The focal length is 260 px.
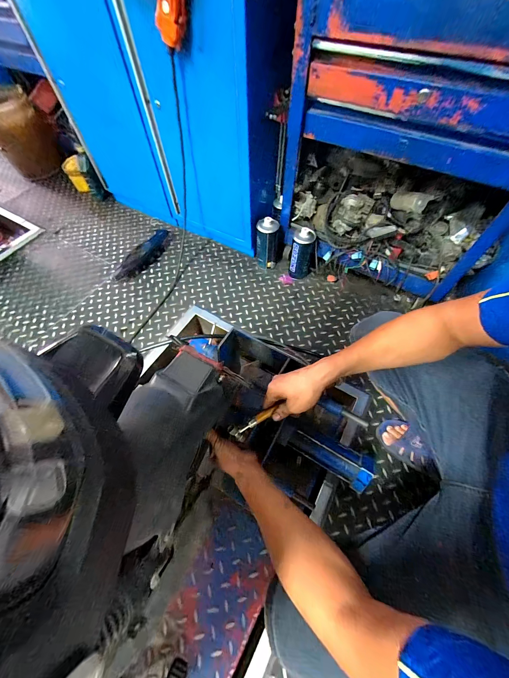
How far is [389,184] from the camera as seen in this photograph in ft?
2.864

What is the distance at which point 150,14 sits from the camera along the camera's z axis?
63.3 centimetres

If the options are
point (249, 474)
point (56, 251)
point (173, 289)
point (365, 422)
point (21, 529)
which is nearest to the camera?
point (21, 529)

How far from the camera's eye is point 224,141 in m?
0.779

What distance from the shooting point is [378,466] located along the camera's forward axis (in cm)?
73.5

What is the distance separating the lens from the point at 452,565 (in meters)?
0.379

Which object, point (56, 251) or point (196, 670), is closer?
point (196, 670)

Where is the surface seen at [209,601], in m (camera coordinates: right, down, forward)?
(-0.100, 0.585, 0.583)

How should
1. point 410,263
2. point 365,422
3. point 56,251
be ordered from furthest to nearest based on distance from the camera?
point 56,251
point 410,263
point 365,422

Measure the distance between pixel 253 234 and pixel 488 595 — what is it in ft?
3.454

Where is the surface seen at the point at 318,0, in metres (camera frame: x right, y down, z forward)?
(0.123, -0.654, 0.506)

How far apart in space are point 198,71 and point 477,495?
1.064m

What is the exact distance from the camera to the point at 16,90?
126.1 cm

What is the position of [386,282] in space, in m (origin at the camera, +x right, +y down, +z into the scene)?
(0.476, -0.204, 0.945)

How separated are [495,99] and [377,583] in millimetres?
891

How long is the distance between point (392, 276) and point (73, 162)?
5.220ft

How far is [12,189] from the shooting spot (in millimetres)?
1422

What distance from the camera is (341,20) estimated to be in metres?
0.536

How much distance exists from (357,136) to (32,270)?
4.383ft

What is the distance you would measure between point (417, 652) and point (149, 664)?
2.076 feet

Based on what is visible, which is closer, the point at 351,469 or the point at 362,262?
the point at 351,469

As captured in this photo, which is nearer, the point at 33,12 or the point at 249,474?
the point at 249,474

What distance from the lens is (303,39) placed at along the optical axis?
22.48 inches
